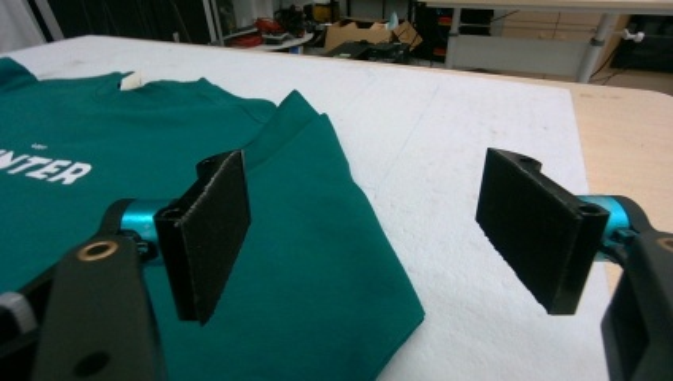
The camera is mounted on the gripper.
**Am I right that the sleeve cuff at (408, 313) is closer to the camera than point (326, 224), or not? Reply YES or NO.**
YES

**Need depth of point (572, 235) from the camera.**
7.2cm

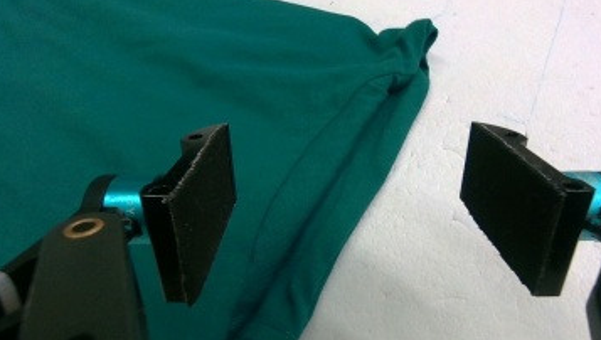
**Am I right that point (278, 148) is closer to the camera than the white mat at (509, 68), or not? Reply YES or NO.**
YES

**Need depth of the green garment at (132, 74) from the camera.**
22.1cm

